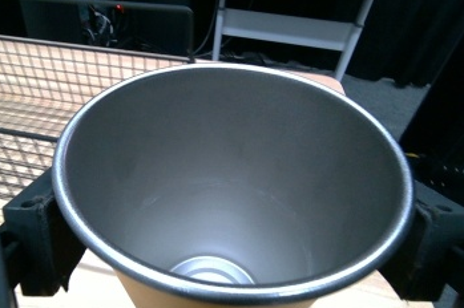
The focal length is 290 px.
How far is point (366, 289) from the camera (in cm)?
18.9
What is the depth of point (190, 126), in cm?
10.8
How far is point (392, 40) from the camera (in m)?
1.699
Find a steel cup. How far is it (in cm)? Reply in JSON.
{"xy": [230, 189], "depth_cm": 12.6}
